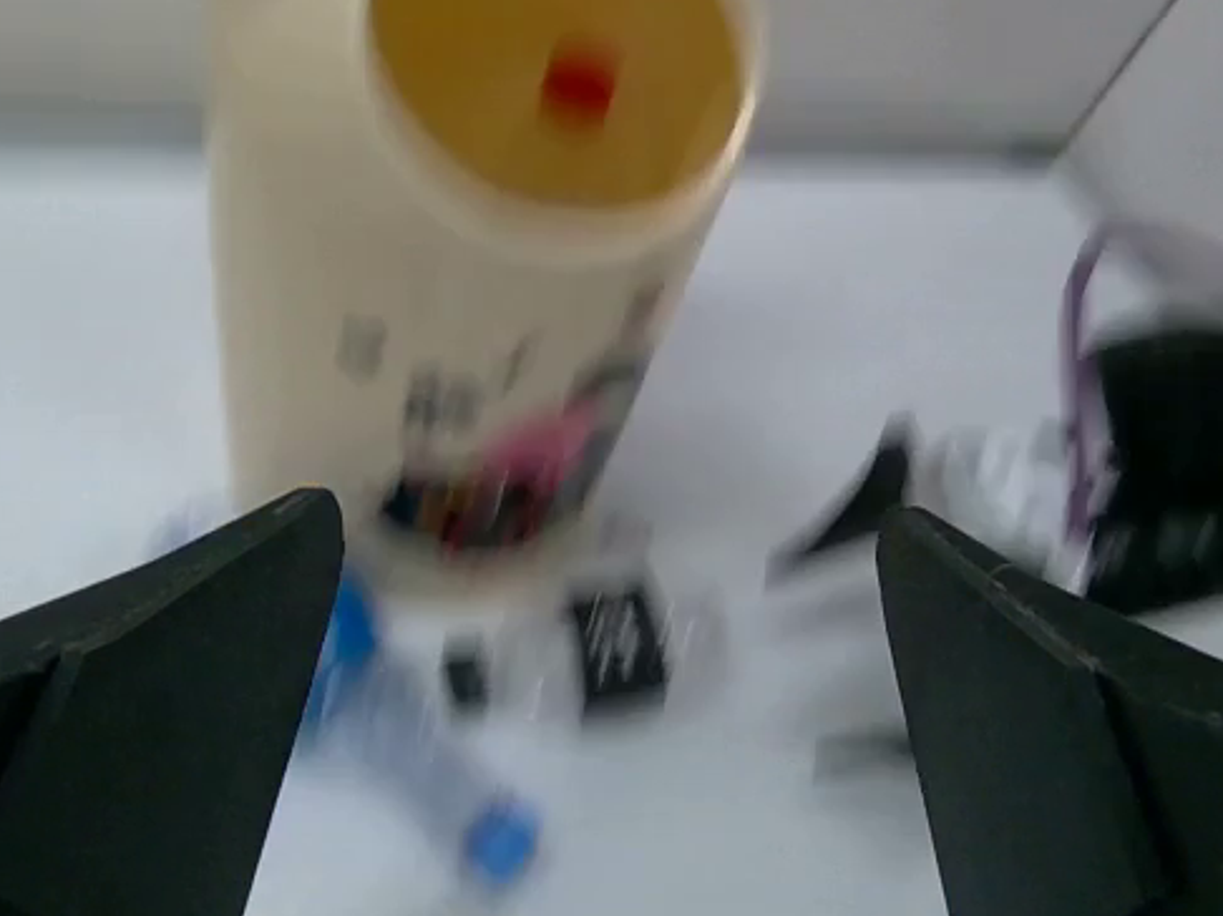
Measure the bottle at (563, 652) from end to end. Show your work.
True span ~ 15.4 cm
Opposite edges: (443, 669), (725, 631)
Apparent span = sqrt((725 - 443)**2 + (669 - 631)**2) = 285 px
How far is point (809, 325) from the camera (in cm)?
72.1
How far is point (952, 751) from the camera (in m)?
0.11
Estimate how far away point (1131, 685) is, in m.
0.08
